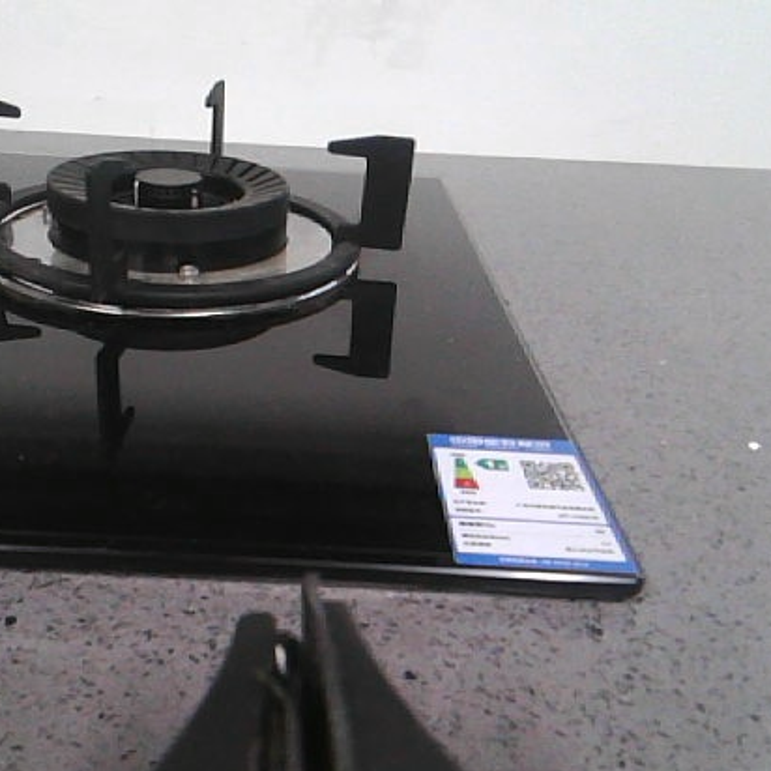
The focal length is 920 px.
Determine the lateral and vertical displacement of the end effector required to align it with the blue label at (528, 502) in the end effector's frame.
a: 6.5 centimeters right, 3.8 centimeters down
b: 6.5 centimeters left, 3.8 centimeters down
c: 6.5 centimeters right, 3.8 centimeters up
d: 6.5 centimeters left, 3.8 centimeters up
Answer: a
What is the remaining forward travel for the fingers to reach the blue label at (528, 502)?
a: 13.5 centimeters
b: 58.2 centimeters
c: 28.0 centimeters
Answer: a
